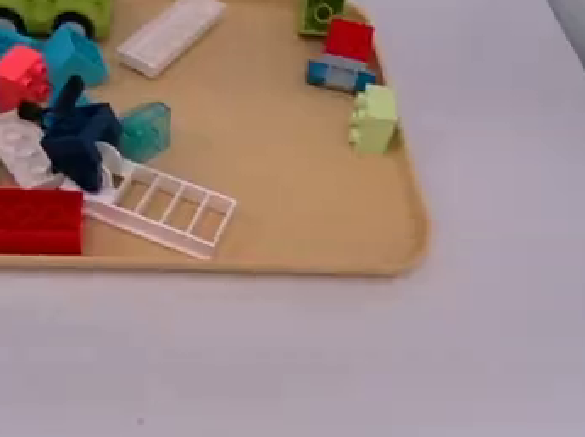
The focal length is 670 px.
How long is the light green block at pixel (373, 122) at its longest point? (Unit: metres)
0.042 metres
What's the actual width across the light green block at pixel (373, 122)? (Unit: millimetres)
30 millimetres
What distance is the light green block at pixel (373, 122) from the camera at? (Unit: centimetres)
42.1 centimetres
